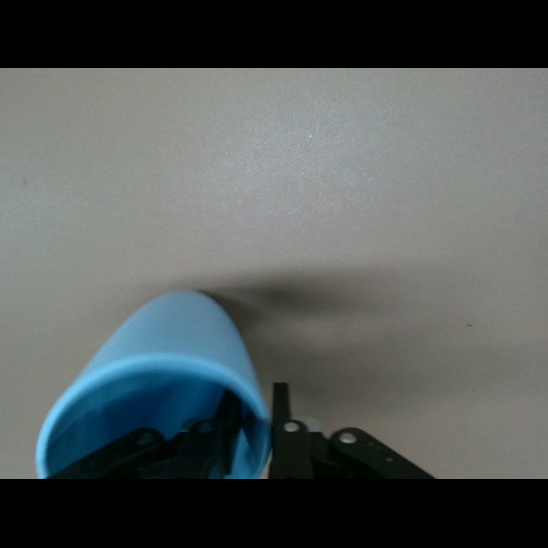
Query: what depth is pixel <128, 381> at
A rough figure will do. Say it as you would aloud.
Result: eighteen centimetres
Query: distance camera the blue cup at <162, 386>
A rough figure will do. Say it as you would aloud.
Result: nineteen centimetres
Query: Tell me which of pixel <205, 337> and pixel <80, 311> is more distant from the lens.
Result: pixel <80, 311>
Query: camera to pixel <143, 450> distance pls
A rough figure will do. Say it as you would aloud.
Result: ten centimetres
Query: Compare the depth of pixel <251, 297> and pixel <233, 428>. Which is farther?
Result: pixel <251, 297>
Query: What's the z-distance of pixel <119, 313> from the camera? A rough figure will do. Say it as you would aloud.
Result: twenty centimetres
